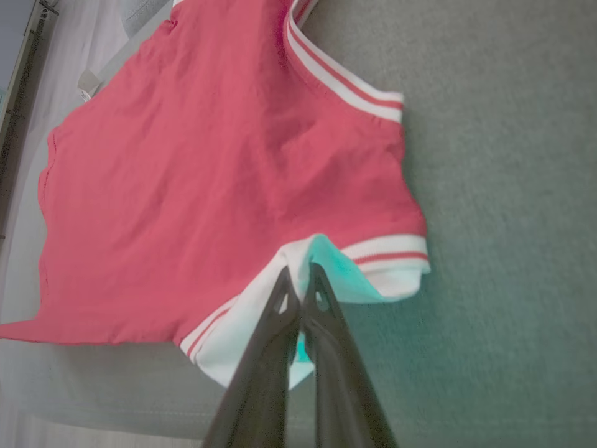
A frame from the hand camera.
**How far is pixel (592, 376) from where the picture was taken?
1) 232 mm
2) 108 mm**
2

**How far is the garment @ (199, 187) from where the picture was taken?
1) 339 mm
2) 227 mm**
2

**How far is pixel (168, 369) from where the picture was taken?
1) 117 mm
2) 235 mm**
2

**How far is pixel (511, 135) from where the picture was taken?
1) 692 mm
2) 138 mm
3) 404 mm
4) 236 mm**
2

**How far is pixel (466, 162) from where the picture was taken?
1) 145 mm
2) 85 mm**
1

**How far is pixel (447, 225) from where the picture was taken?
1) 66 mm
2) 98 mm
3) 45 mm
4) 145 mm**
4

